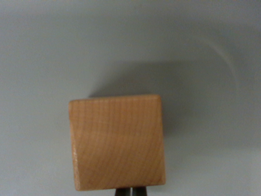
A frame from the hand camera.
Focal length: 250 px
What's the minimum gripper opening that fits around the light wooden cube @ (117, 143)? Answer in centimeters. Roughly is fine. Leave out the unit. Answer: 4
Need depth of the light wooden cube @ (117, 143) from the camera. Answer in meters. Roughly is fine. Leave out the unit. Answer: 0.12
